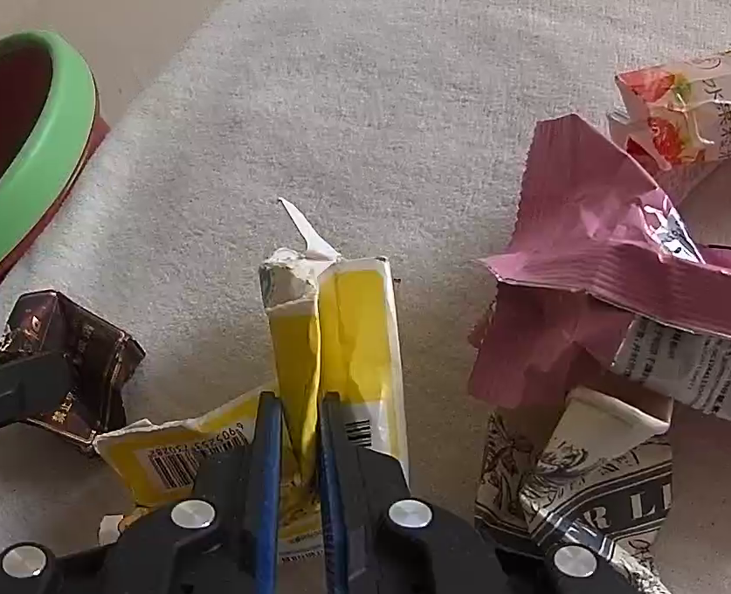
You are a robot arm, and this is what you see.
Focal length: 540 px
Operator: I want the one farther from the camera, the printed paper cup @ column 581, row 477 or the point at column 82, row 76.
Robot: The point at column 82, row 76
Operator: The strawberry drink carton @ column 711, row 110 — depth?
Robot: 13.2 cm
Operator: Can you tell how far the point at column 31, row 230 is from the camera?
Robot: 22.7 cm
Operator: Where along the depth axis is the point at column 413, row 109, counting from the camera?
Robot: 21.1 cm
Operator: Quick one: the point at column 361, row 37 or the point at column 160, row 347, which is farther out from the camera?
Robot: The point at column 361, row 37
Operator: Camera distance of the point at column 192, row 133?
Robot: 23.7 cm
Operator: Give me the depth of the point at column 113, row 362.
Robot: 17.3 cm
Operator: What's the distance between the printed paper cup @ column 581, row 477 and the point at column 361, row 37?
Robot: 21.6 cm
